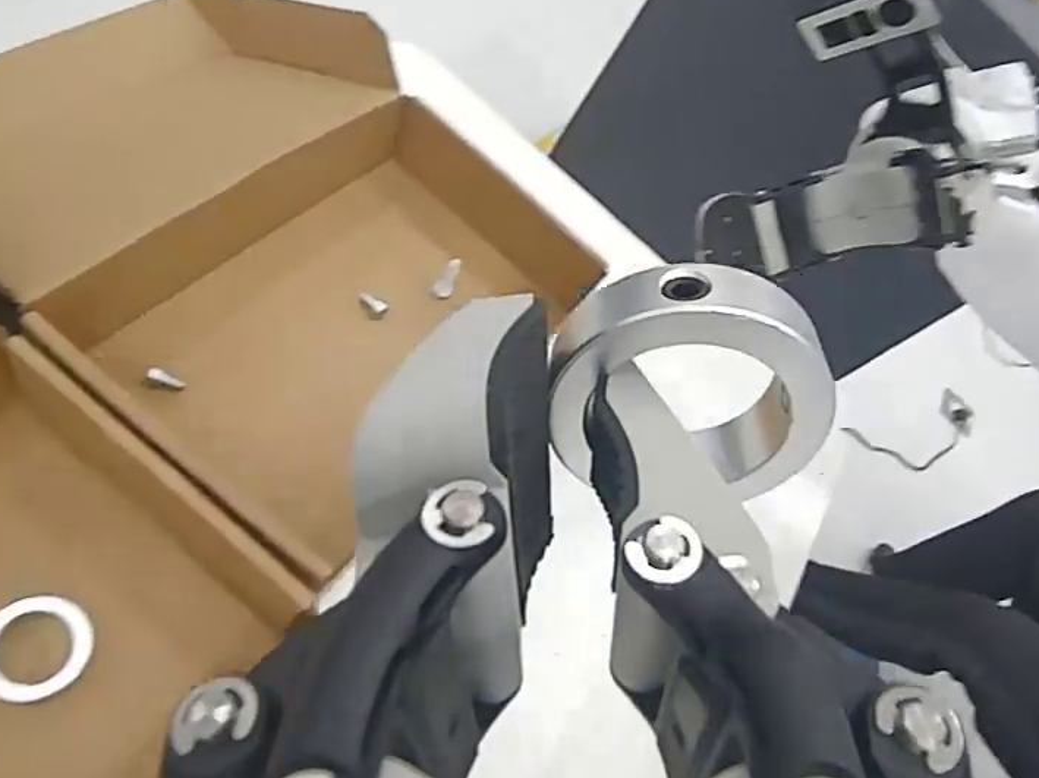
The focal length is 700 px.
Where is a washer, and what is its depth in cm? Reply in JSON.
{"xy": [57, 607], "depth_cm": 34.2}
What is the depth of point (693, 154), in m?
1.224
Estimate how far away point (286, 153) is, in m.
0.470
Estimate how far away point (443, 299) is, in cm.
55.2
